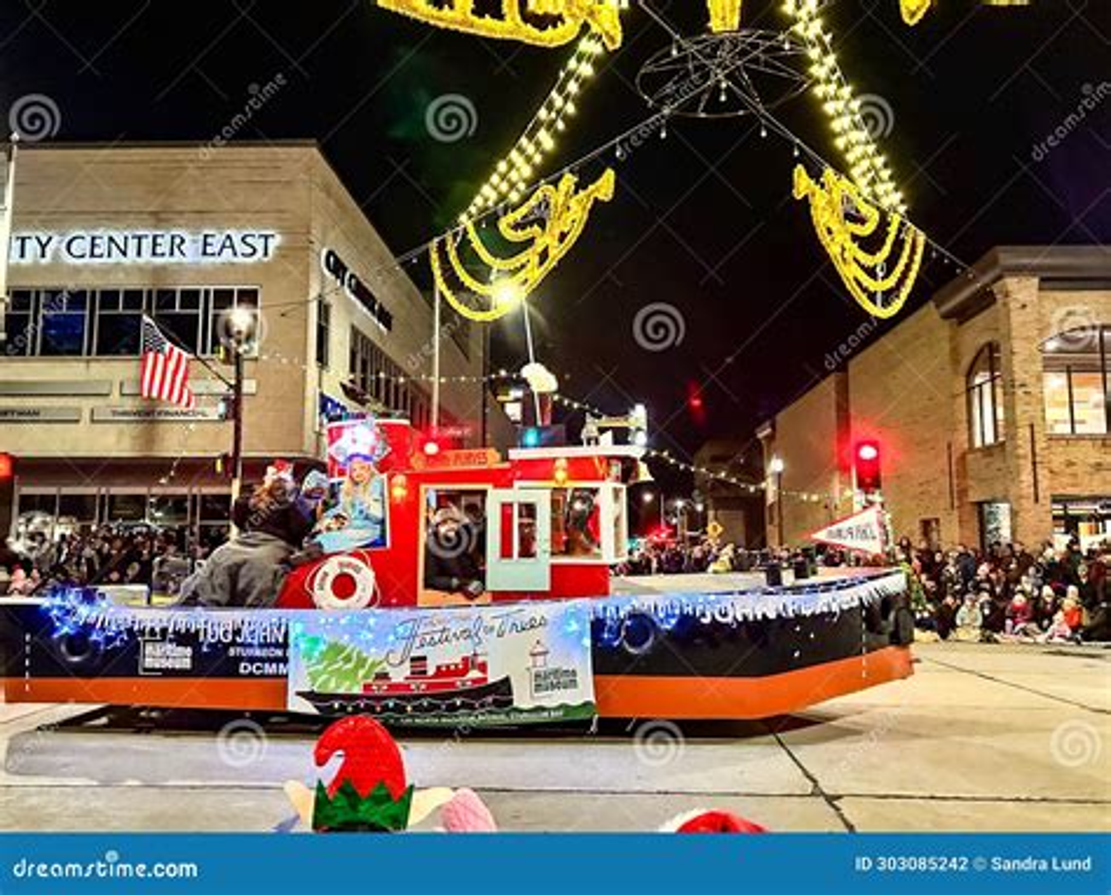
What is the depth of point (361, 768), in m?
2.471
